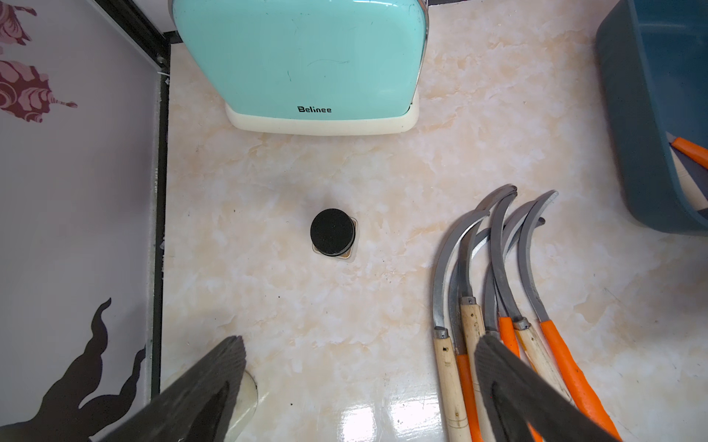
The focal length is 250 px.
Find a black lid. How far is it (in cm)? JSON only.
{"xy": [333, 224], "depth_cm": 23.5}
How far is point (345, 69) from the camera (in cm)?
25.4
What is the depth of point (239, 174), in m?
0.358
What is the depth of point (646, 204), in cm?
31.0
